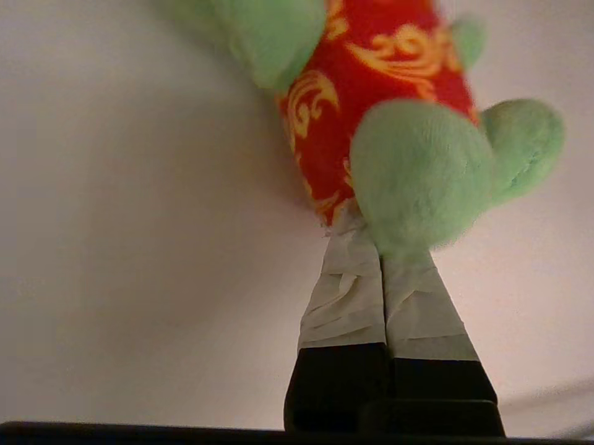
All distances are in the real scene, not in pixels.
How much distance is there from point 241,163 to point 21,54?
89 mm

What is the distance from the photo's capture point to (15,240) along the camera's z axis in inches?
5.73

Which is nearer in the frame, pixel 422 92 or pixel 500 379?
pixel 422 92

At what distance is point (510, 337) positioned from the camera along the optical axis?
21.3 centimetres

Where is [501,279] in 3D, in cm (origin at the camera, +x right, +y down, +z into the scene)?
(11.8, 3.3, 22.0)

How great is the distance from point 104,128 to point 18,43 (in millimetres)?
42

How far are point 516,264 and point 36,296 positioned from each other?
234mm

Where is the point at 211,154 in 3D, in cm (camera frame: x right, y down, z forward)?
(-3.5, -2.9, 17.5)

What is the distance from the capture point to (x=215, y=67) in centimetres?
18.2

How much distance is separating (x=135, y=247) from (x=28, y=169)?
0.148 ft

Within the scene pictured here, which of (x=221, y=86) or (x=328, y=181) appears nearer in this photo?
(x=328, y=181)

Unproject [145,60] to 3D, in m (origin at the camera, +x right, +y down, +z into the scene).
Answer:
(-0.063, -0.068, 0.175)

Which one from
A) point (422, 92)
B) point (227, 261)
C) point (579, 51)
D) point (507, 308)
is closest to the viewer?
point (422, 92)

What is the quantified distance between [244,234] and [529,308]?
0.17m

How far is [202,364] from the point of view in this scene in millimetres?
157

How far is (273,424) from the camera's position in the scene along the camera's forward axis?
0.532 feet

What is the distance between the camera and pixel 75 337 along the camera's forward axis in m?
0.14

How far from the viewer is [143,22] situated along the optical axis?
17.8 centimetres

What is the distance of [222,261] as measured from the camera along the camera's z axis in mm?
168

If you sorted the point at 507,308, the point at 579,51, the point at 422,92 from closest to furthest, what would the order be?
the point at 422,92
the point at 507,308
the point at 579,51

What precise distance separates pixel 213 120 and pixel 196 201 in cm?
3.7

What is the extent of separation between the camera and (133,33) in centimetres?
17.6
